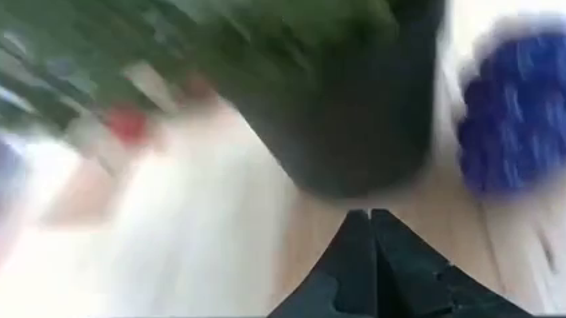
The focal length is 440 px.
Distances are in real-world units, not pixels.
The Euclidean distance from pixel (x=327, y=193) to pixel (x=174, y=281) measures 70 mm.
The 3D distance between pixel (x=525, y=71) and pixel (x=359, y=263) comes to 99 mm.
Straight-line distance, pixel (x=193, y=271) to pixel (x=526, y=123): 134 mm.
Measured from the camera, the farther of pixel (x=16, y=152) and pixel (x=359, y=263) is pixel (x=16, y=152).
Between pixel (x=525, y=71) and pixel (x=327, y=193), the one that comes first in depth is pixel (x=525, y=71).
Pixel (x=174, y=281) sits 179 mm from the camera.
